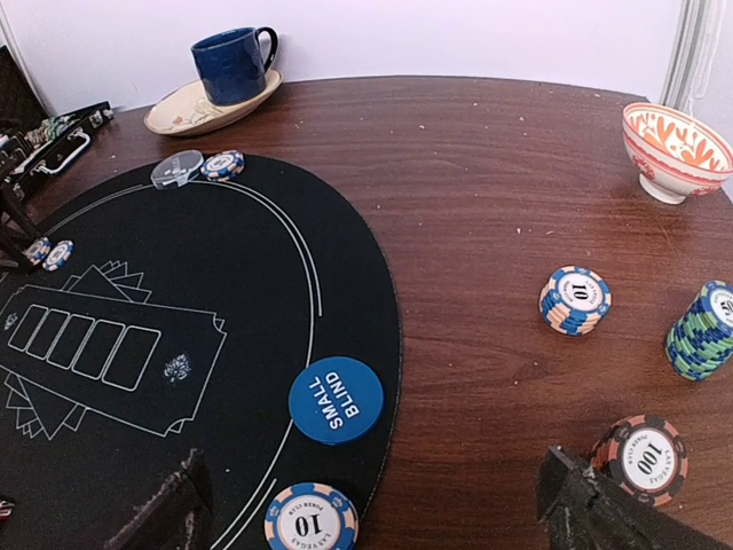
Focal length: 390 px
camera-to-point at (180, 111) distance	47.4 cm
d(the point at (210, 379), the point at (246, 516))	8.2 cm
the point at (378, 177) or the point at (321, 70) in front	the point at (378, 177)
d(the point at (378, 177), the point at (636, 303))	22.4 cm
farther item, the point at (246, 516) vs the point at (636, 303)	the point at (636, 303)
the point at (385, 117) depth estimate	40.0 cm
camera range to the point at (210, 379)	20.5 cm
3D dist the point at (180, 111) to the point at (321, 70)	21.1 cm
